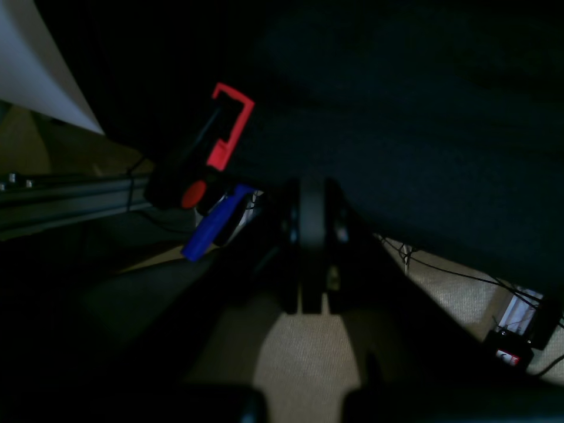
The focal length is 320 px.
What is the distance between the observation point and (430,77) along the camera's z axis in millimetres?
173

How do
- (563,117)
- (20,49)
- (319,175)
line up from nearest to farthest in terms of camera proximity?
(563,117), (319,175), (20,49)

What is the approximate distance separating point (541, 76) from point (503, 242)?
8.9 centimetres

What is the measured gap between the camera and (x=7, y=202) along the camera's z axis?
18.70 inches

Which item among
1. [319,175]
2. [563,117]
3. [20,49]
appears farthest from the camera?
[20,49]

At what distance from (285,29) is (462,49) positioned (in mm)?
105

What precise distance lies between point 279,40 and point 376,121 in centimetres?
8.1

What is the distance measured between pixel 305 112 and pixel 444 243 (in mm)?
120

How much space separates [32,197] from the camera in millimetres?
496

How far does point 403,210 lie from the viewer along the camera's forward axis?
0.19m

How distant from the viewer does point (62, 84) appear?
0.30 m

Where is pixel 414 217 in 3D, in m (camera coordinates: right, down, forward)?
(0.082, 0.004, 0.190)

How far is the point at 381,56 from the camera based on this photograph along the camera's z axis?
0.18 metres

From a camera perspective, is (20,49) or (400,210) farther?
(20,49)

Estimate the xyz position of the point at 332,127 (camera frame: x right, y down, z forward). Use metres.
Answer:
(0.033, -0.053, 0.202)

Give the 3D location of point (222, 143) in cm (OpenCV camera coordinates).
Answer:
(-3.9, -4.6, 21.9)

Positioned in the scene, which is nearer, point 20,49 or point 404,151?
point 404,151

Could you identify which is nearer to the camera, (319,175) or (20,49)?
(319,175)

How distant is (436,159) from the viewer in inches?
7.06

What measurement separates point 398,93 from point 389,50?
0.082 ft

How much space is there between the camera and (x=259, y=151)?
0.23 m

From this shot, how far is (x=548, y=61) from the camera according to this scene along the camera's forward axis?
148 millimetres

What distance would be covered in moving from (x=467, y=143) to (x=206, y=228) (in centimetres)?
22.4
